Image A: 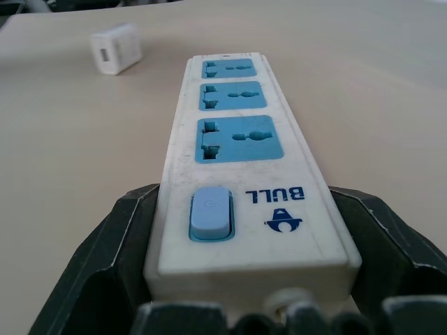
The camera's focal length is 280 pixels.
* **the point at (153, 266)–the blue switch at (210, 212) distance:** 2.0 cm.
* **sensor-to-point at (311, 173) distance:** 8.9 cm.
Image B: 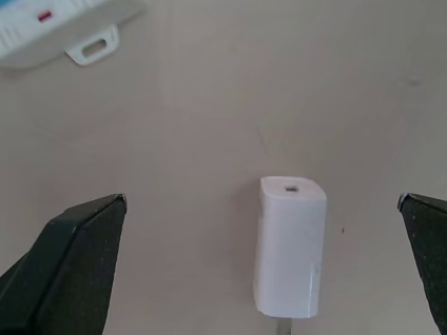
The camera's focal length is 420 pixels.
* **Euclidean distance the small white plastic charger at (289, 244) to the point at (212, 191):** 4.6 cm.
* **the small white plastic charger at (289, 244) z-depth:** 15.1 cm.
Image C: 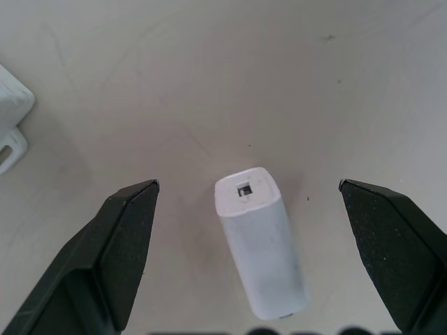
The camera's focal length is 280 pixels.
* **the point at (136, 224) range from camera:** 8.0 cm.
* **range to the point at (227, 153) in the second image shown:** 18.0 cm.
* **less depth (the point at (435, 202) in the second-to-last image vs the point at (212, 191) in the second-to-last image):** The point at (435, 202) in the second-to-last image.
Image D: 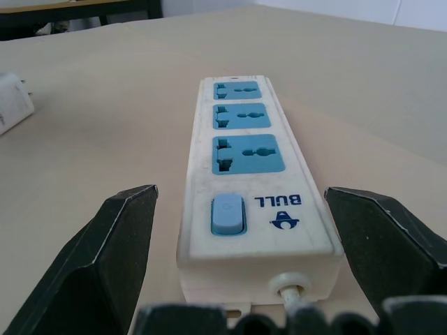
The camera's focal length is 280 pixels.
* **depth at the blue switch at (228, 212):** 10.1 cm.
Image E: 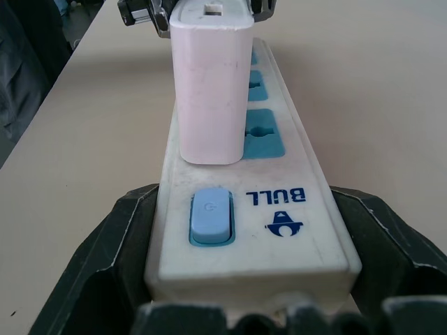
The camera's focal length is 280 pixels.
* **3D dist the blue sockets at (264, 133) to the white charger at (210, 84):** 3.8 cm.
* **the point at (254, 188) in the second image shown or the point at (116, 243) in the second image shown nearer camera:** The point at (116, 243) in the second image shown.
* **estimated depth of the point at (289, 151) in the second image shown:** 17.7 cm.
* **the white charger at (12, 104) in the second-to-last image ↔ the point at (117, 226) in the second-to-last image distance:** 25.1 cm.
